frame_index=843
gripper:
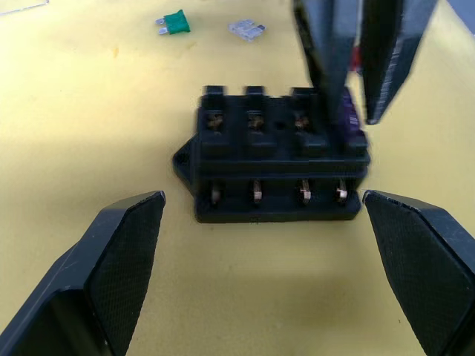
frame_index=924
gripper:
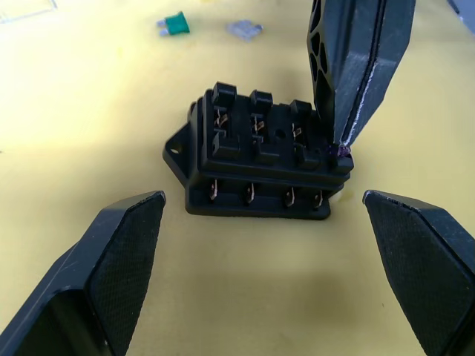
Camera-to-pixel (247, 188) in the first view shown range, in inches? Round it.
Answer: Roughly 4 inches.
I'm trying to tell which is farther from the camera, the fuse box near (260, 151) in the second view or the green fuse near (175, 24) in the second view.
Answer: the green fuse
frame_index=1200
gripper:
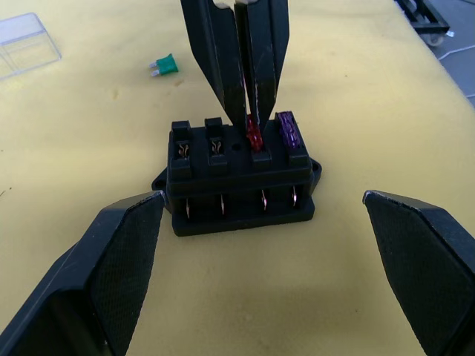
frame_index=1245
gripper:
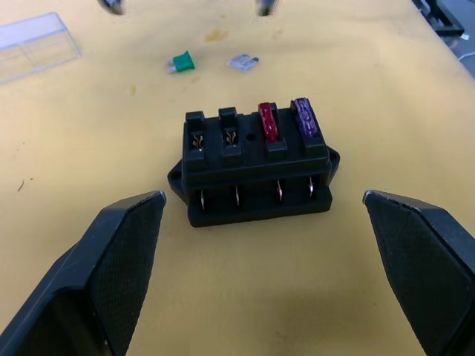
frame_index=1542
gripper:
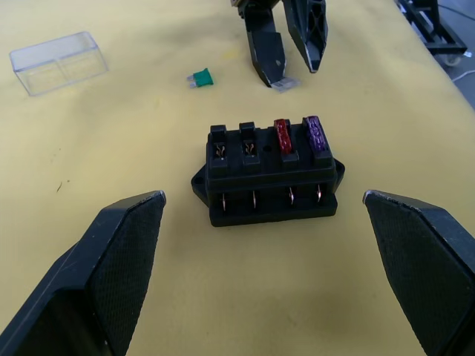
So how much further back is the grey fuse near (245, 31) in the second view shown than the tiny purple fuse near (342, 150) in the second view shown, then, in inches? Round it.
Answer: It's 3 inches farther away.
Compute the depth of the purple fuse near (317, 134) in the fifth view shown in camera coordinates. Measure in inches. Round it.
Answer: Roughly 5 inches.
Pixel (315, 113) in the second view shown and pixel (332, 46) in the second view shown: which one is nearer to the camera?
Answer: Pixel (332, 46) in the second view shown is nearer.
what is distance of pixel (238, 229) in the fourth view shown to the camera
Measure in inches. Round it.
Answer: It's about 5 inches away.
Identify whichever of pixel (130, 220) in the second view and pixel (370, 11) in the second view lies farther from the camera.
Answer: Pixel (370, 11) in the second view sits farther back.
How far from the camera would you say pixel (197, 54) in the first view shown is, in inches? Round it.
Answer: Looks like 7 inches.
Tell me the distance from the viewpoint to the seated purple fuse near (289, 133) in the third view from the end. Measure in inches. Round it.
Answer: Close to 5 inches.
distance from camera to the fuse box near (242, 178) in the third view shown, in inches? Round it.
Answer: Around 5 inches.
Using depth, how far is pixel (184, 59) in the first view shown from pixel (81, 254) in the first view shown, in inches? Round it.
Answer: 6 inches
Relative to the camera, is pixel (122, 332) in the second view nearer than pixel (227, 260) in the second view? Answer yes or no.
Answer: yes
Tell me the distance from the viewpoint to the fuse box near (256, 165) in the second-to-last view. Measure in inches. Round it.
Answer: The depth is 5 inches.
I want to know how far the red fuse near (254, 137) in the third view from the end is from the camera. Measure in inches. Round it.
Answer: That's 5 inches.
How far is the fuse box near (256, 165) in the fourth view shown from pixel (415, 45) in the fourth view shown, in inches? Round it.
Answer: Best guess: 7 inches.
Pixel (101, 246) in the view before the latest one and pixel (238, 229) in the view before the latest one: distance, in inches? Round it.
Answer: Roughly 3 inches in a straight line.
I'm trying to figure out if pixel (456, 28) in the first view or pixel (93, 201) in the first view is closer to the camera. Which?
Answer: Closer: pixel (93, 201) in the first view
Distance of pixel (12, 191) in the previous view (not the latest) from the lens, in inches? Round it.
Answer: Close to 6 inches.
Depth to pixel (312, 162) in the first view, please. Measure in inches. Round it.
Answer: The camera is 4 inches from pixel (312, 162) in the first view.
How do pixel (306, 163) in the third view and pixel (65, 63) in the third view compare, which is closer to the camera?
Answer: Pixel (306, 163) in the third view, by the look of it.
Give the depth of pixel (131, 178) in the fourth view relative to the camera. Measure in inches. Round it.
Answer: 6 inches.
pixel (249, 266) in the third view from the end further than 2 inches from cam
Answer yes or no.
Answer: yes
